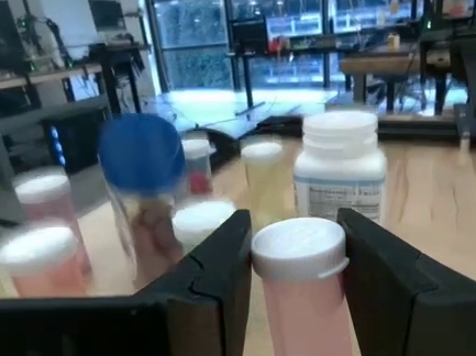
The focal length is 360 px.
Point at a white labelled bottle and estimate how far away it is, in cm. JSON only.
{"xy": [341, 167], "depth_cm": 18.3}
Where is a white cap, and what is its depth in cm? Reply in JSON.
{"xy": [300, 252], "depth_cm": 9.4}
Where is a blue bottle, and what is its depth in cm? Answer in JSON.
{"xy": [141, 156], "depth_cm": 16.1}
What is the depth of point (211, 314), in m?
0.060
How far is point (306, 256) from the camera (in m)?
0.093
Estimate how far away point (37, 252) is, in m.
0.133
